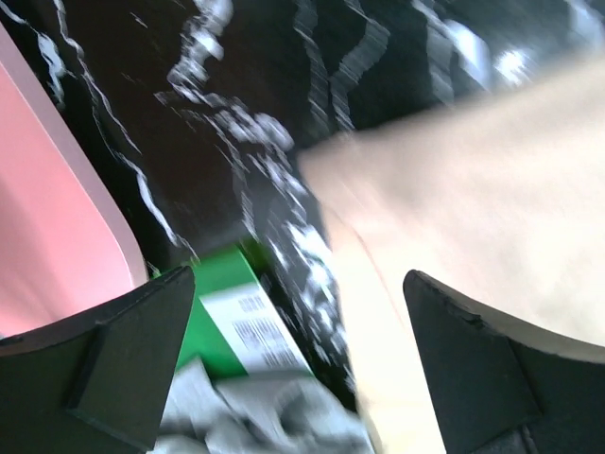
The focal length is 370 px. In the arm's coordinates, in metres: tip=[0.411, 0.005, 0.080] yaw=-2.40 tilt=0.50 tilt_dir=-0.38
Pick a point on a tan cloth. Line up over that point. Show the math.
Tan cloth: at (482, 196)
Going straight down, the gripper lands at: (327, 217)
Gap right in the image ≈ 0.078 m
Gap up in the image ≈ 0.020 m
Image right, in the arm's axes = (cos(yaw), sin(yaw)) = (cos(-2.40), sin(-2.40)) = (-0.737, -0.675)
Image up, in the arm's axes = (-sin(yaw), cos(yaw)) = (0.675, -0.737)
Move = gap right * image right + gap up * image up = 0.078 * (-0.737, -0.675) + 0.020 * (0.675, -0.737) = (-0.044, -0.067) m
New position = tip + move = (0.411, 0.005) + (-0.044, -0.067) = (0.367, -0.062) m
Distance to move = sqrt((-0.044)^2 + (-0.067)^2) = 0.080 m
Lined up before the move (within 0.02 m)? 0.080 >= 0.02, so no
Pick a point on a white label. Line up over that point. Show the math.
White label: at (242, 311)
Going straight down, the gripper lands at: (327, 217)
Gap right in the image ≈ -0.052 m
Gap up in the image ≈ -0.068 m
Image right, in the arm's axes = (cos(yaw), sin(yaw)) = (cos(-2.40), sin(-2.40)) = (-0.737, -0.675)
Image up, in the arm's axes = (-sin(yaw), cos(yaw)) = (0.675, -0.737)
Move = gap right * image right + gap up * image up = -0.052 * (-0.737, -0.675) + (-0.068) * (0.675, -0.737) = (-0.008, 0.085) m
New position = tip + move = (0.411, 0.005) + (-0.008, 0.085) = (0.403, 0.090) m
Distance to move = sqrt((-0.008)^2 + 0.085^2) = 0.085 m
Lined up before the move (within 0.02 m)? 0.085 >= 0.02, so no
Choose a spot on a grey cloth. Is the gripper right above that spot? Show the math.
Grey cloth: at (276, 411)
Going straight down, the gripper lands at: (327, 217)
Gap right in the image ≈ -0.021 m
Gap up in the image ≈ -0.119 m
Image right, in the arm's axes = (cos(yaw), sin(yaw)) = (cos(-2.40), sin(-2.40)) = (-0.737, -0.675)
Image up, in the arm's axes = (-sin(yaw), cos(yaw)) = (0.675, -0.737)
Move = gap right * image right + gap up * image up = -0.021 * (-0.737, -0.675) + (-0.119) * (0.675, -0.737) = (-0.065, 0.102) m
New position = tip + move = (0.411, 0.005) + (-0.065, 0.102) = (0.346, 0.107) m
Distance to move = sqrt((-0.065)^2 + 0.102^2) = 0.121 m
Lined up (within 0.02 m)? 0.121 >= 0.02, so no
